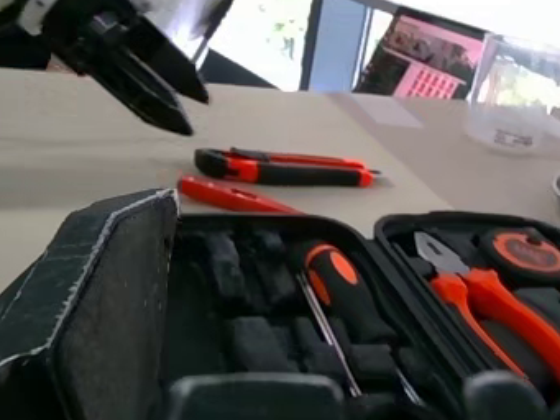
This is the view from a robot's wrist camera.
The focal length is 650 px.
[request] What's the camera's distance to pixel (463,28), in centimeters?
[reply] 99.4 cm from the camera.
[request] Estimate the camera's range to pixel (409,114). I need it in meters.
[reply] The depth is 0.758 m.
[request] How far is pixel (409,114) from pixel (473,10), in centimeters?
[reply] They're about 50.6 cm apart.
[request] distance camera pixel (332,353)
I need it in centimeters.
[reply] 28.4 cm, roughly.
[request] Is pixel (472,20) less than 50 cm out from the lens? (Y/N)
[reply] N
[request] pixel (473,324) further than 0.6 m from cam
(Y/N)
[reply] N
